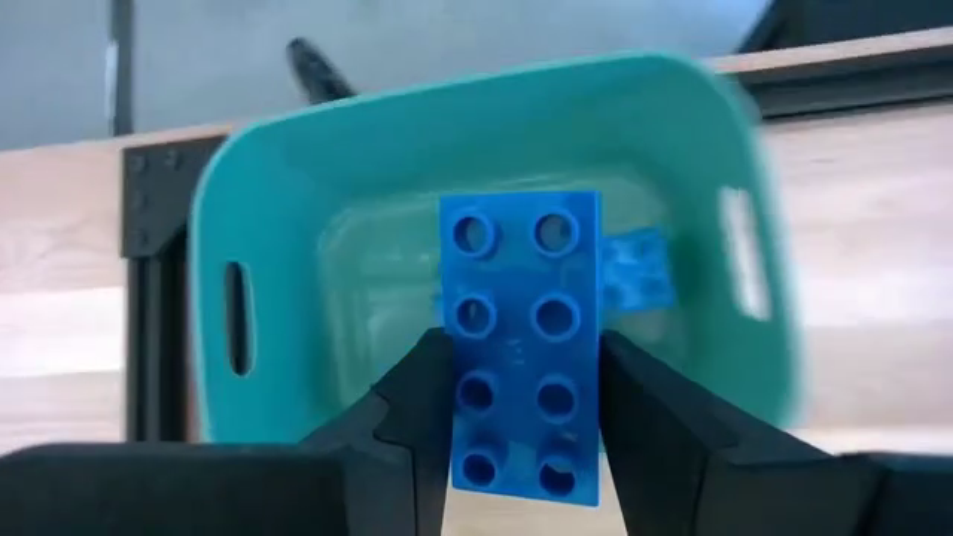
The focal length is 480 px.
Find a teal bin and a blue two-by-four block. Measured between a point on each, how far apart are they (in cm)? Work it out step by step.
Teal bin: pixel (270, 195), depth ~ 21.0 cm
Blue two-by-four block: pixel (520, 343), depth ~ 9.4 cm
Offset across the image ~ 11.0 cm
Depth offset = 21.0 - 9.4 = 11.6 cm
Straight-line distance = sqrt(offset across the image**2 + depth offset**2) = sqrt(11.0**2 + 11.6**2) = 16.0 cm
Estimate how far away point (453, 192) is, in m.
0.241
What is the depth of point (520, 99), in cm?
18.5
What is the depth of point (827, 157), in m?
0.230
